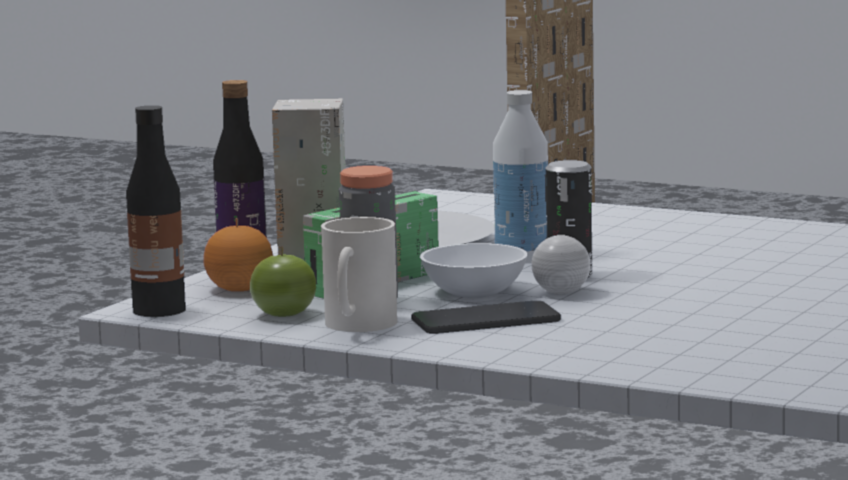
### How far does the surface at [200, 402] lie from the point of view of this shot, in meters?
5.12 meters or so.

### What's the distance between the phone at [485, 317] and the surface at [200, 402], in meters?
They're about 2.67 meters apart.

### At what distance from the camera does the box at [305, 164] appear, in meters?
About 2.71 meters from the camera.

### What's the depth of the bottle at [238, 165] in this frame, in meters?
The bottle at [238, 165] sits about 2.74 meters away.

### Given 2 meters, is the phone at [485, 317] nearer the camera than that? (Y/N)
N

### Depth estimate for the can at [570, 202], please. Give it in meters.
Its depth is about 2.69 meters.

